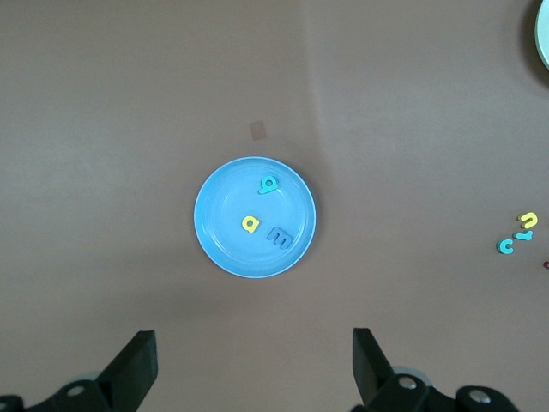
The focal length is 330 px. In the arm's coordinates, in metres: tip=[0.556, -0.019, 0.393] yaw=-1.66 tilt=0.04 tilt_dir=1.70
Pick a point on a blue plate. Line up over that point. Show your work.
Blue plate: pixel (254, 208)
Spot straight below the gripper: (279, 224)
Gap right in the picture ~ -0.041 m
Gap up in the picture ~ 0.028 m
Picture right, in the arm's axes = (cos(yaw), sin(yaw)) = (cos(-1.66), sin(-1.66)) = (-0.089, -0.996)
Picture up, in the arm's axes = (-sin(yaw), cos(yaw)) = (0.996, -0.089)
Move = gap right * picture right + gap up * picture up = -0.041 * (-0.089, -0.996) + 0.028 * (0.996, -0.089) = (0.032, 0.038) m
Target = tip + move = (0.556, -0.019) + (0.032, 0.038) = (0.588, 0.019) m
Length of the move = sqrt(0.032**2 + 0.038**2) = 0.050 m
Lined up to begin with (within 0.02 m)? 0.050 >= 0.02, so no
